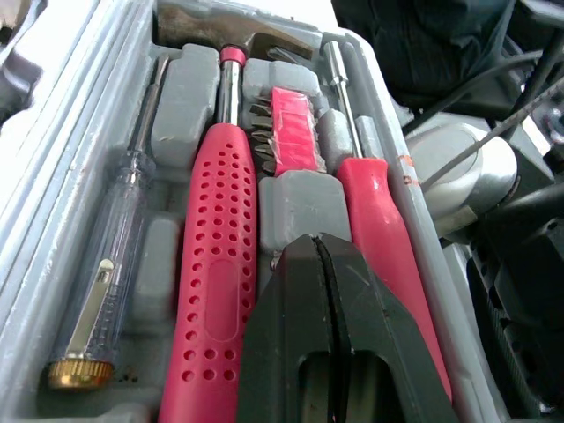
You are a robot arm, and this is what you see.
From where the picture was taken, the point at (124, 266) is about 9 cm away.
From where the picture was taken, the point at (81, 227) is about 9 cm away.
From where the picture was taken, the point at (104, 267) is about 9 cm away.
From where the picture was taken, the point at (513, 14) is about 70 cm away.
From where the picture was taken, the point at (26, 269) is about 8 cm away.
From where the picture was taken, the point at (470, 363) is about 10 cm away.
